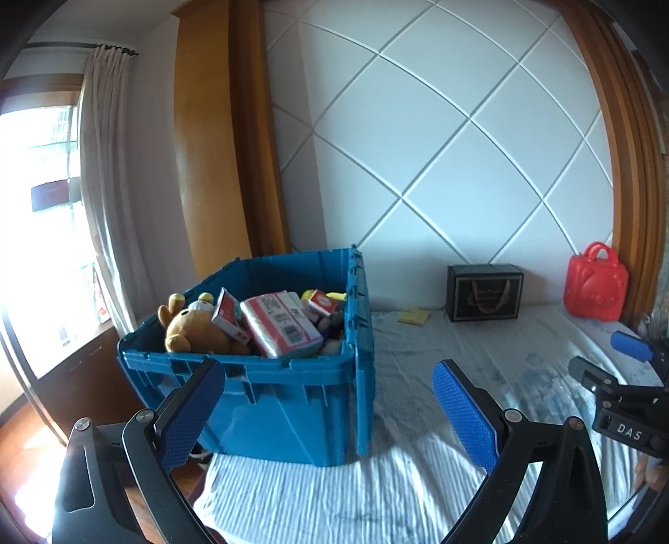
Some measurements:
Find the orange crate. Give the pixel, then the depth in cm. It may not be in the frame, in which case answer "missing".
missing
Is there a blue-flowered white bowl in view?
no
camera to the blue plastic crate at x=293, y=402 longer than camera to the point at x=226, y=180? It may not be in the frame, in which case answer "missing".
no
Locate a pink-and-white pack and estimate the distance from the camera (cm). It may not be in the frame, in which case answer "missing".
x=280, y=324, 38.1 cm
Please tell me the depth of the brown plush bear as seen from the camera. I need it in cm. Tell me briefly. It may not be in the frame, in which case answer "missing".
Roughly 36.3 cm from the viewpoint.
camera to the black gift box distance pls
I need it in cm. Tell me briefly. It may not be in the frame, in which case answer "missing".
Estimated at 79.1 cm.
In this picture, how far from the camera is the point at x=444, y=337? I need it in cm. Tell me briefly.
Roughly 78.5 cm from the viewpoint.
